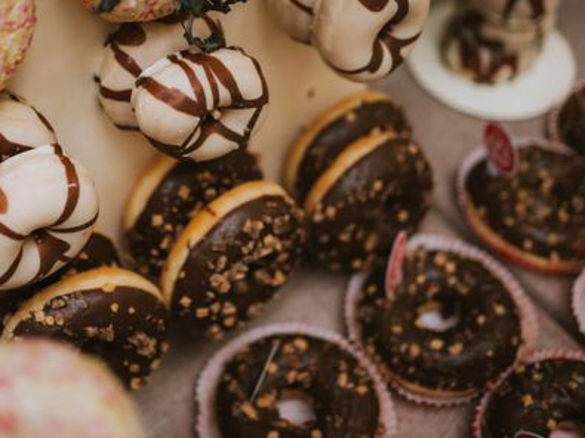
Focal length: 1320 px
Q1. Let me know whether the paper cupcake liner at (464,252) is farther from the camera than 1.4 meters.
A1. No.

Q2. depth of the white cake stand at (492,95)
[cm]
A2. ~76.9 centimeters.

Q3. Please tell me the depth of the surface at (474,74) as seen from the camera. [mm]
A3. ~772 millimeters.

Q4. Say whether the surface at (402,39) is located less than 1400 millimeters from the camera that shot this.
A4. Yes.

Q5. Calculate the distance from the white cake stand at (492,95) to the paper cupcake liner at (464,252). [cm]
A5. ~12.3 centimeters.

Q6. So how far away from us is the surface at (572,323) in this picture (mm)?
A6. ~668 millimeters.

